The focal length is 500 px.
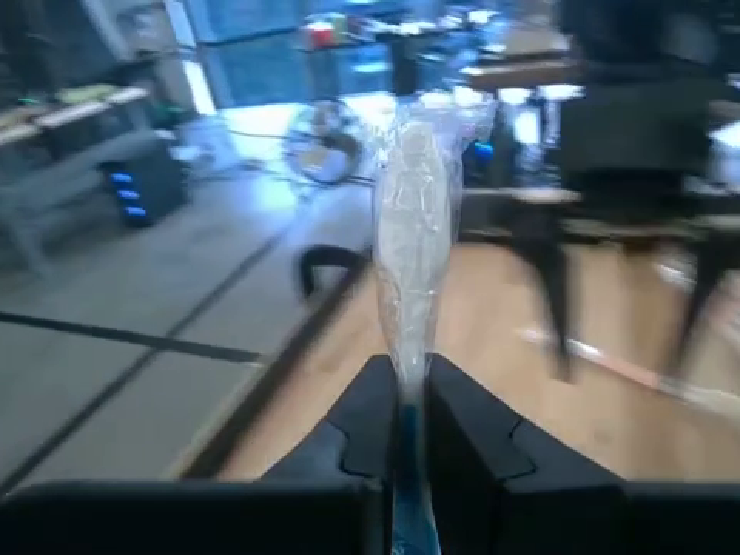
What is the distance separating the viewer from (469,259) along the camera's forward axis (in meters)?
0.675

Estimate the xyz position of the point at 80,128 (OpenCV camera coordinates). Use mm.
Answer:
(-2085, -1072, 3566)

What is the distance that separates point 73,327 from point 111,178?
4.526 feet

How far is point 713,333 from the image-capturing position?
47.2 centimetres

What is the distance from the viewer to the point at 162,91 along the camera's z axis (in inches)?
180.19

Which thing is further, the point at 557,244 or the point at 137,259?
the point at 137,259

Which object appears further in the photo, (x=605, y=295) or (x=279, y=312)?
(x=279, y=312)

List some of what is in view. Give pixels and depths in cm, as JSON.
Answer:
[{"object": "wrapped toothbrush", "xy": [413, 202], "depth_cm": 9.3}]

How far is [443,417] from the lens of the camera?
79mm

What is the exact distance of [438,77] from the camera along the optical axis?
4293mm

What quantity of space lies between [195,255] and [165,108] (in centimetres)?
216.2

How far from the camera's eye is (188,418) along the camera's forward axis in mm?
1809

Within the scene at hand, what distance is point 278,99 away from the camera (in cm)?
510.1

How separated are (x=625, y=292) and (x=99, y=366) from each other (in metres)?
2.246

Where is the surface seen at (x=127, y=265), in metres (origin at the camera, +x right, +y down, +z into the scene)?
(-1.522, -0.072, 3.105)

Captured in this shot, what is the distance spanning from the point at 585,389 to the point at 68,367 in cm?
238.0

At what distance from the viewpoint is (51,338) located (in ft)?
8.146

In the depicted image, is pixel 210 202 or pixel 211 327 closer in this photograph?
pixel 211 327
